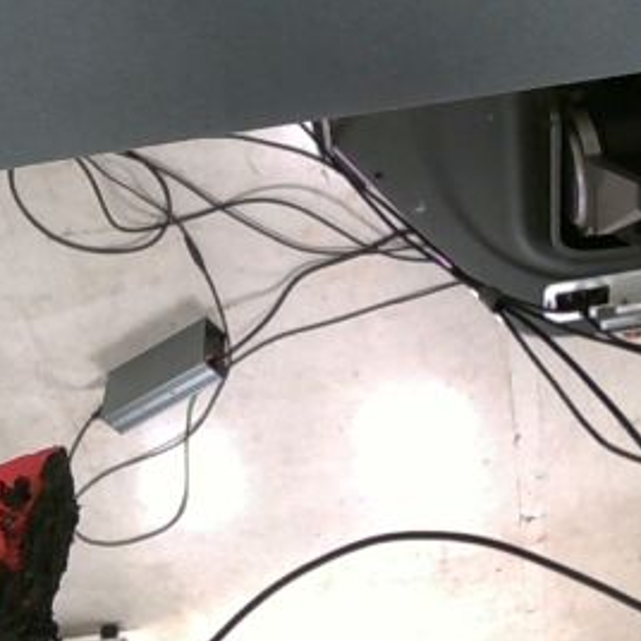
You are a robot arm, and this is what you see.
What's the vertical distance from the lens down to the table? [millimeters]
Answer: 199 millimeters
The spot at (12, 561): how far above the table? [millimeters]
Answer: 149 millimeters
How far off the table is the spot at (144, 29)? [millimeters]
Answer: 0 millimeters
